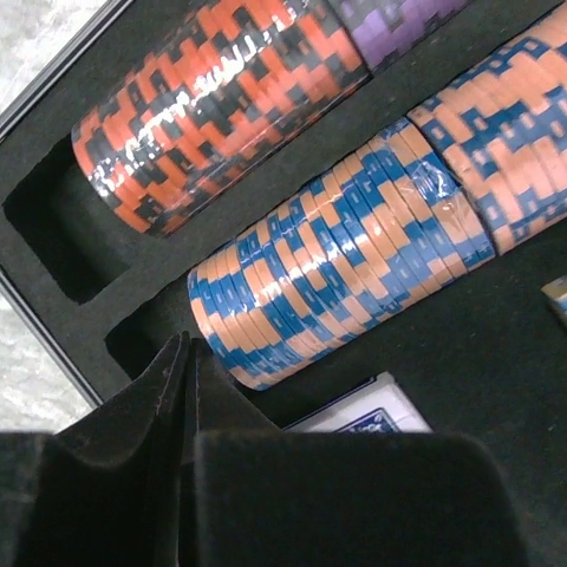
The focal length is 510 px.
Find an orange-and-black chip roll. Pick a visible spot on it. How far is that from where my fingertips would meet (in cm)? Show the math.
Where the fingertips would meet: pixel (189, 345), depth ≈ 14.9 cm
Orange-and-black chip roll: pixel (219, 106), depth ≈ 11.5 cm
Ahead = object depth - fingertip depth = 11.5 - 14.9 = -3.4 cm
Right of the fingertips ≈ 0.8 cm
Down from the fingertips ≈ -5.8 cm
Distance = √(ahead² + right² + down²) = √((-3.4)² + 0.8² + (-5.8)²) = 6.8 cm
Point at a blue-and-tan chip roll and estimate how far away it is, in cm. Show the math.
Position in the image: (337, 248)
Edge pixels: (209, 344), (455, 182)
Span in pixels = √((455 - 209)² + (344 - 182)²) = 295 px
Physical span ≈ 6.7 cm
Depth = focal length · physical span / span in pixels = 510 · 6.7 / 295 = 11.6 cm
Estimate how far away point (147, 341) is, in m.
0.166
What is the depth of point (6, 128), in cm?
14.7
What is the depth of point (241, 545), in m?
0.029
